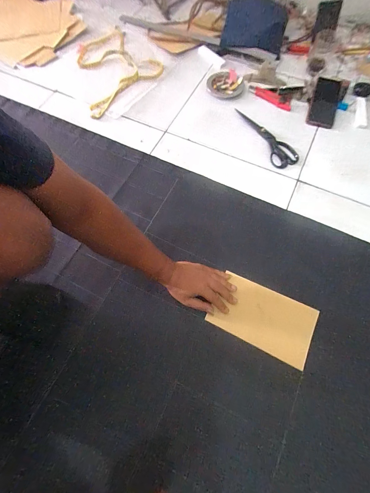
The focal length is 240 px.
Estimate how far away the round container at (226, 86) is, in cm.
76.8
